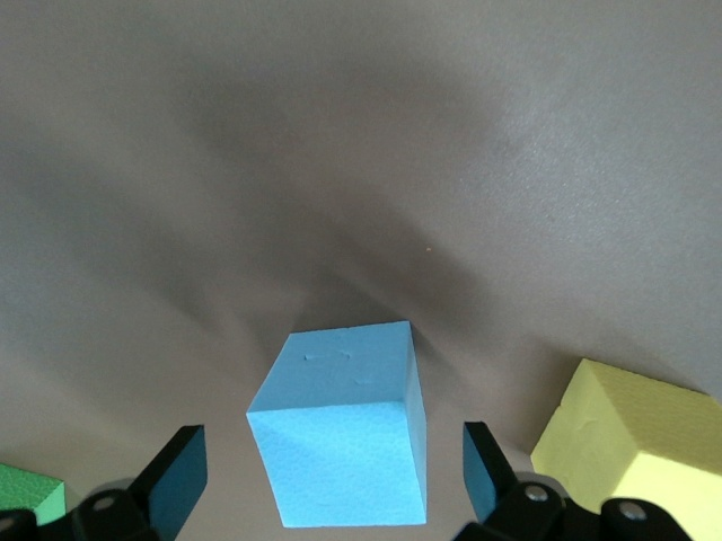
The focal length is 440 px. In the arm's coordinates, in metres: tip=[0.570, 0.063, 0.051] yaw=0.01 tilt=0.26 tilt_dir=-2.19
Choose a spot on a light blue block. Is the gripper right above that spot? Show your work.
Light blue block: at (341, 424)
Where the gripper would land: (335, 431)
Offset right in the image: about 0.003 m
Offset up in the image: about 0.007 m
Image right, in the arm's axes = (cos(yaw), sin(yaw)) = (cos(0.01), sin(0.01)) = (1.000, 0.010)
Image up, in the arm's axes = (-sin(yaw), cos(yaw)) = (-0.010, 1.000)
Move = offset right * image right + offset up * image up = 0.003 * (1.000, 0.010) + 0.007 * (-0.010, 1.000) = (0.003, 0.007) m
New position = tip + move = (0.570, 0.063) + (0.003, 0.007) = (0.573, 0.070) m
Distance to move = sqrt(0.003^2 + 0.007^2) = 0.008 m
Lined up (within 0.02 m)? 0.008 < 0.02, so yes
